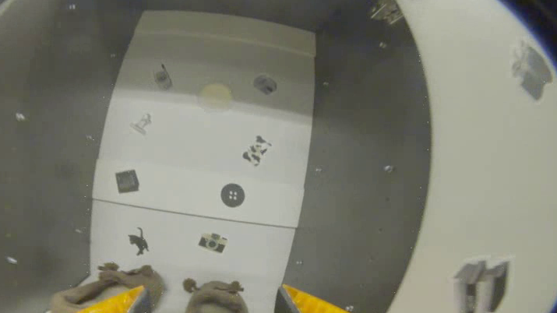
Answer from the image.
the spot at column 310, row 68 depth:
0.455 metres
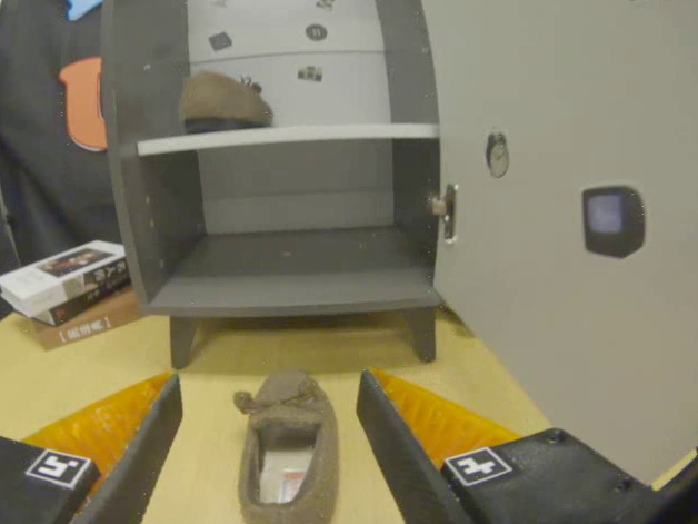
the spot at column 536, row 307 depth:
0.201 metres
